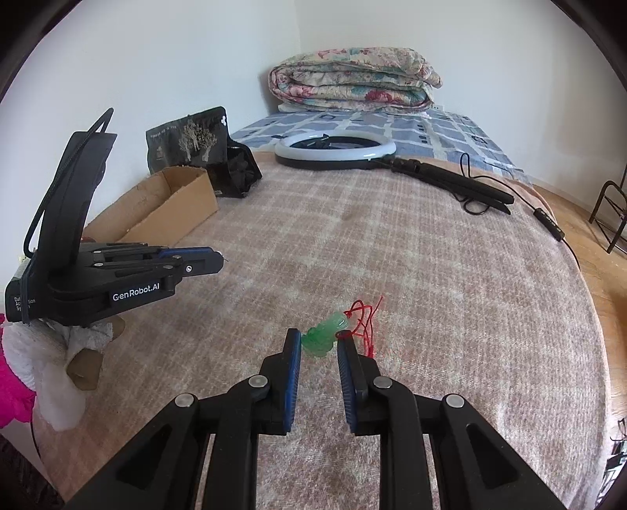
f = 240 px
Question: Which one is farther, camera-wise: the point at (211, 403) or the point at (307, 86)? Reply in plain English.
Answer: The point at (307, 86), I'd say.

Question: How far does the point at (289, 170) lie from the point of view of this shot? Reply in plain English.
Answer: The depth is 40.6 cm.

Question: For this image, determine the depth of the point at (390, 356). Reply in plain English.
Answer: It's 16.5 cm away.

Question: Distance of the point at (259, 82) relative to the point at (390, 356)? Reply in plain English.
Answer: About 121.3 cm.

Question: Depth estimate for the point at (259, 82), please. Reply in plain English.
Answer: About 84.6 cm from the camera.

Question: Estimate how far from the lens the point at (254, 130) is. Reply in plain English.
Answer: I'd say 79.6 cm.

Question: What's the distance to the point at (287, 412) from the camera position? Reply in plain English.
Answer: 6.3 cm, roughly.

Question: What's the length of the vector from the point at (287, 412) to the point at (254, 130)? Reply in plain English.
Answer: I'd say 97.0 cm.

